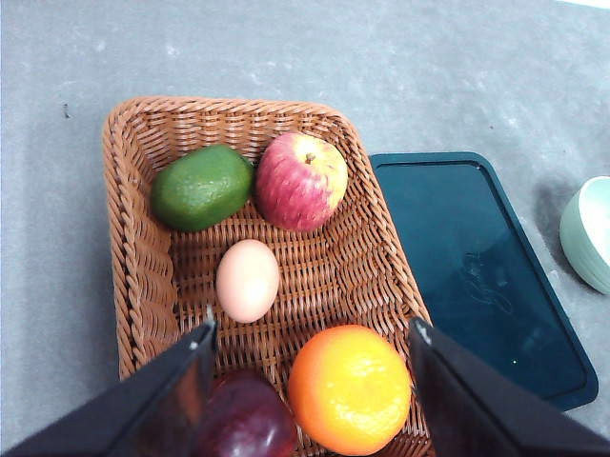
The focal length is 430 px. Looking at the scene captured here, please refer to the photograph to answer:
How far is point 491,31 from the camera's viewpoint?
664 millimetres

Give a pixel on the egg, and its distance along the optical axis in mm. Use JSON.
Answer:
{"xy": [247, 280], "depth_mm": 294}

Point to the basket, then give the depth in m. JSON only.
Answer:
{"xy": [133, 247], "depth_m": 0.269}

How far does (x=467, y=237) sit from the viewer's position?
1.435ft

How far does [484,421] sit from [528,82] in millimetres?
656

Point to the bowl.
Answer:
[591,233]

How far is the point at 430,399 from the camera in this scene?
0.11 m

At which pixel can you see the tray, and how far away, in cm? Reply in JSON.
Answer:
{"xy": [476, 276], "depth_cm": 41.6}

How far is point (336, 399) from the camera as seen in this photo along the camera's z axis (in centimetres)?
25.4

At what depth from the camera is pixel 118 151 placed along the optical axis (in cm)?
29.3

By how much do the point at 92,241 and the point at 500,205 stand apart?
1.305 feet

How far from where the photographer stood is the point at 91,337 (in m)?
0.29

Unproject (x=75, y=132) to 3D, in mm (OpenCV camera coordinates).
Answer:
(-202, -80, 364)

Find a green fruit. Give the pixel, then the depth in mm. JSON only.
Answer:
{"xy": [202, 186], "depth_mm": 302}

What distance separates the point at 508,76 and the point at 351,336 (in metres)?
0.51

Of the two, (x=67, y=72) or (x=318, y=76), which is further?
(x=318, y=76)

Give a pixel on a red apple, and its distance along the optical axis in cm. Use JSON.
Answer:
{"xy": [301, 180], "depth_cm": 31.2}

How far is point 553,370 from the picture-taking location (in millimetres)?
390

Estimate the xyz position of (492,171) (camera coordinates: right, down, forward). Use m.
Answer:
(0.197, -0.063, 0.490)

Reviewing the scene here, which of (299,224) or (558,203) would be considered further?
(558,203)

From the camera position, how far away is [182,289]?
315 mm

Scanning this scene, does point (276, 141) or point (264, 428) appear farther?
point (276, 141)

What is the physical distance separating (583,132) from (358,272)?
17.95 inches
